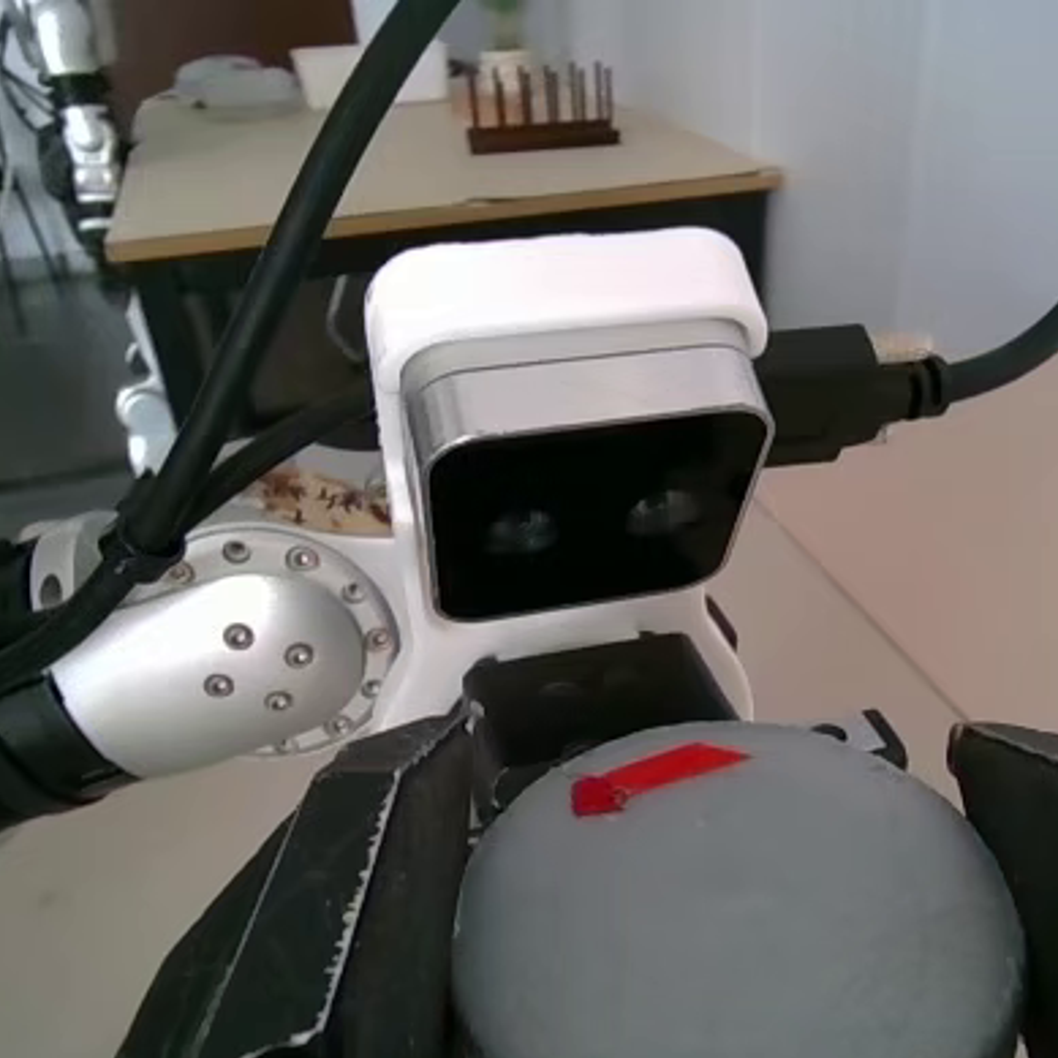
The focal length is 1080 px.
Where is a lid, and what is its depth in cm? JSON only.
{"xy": [735, 956], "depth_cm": 7.9}
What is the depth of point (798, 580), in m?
0.518
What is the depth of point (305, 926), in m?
0.065
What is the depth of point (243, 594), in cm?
20.6
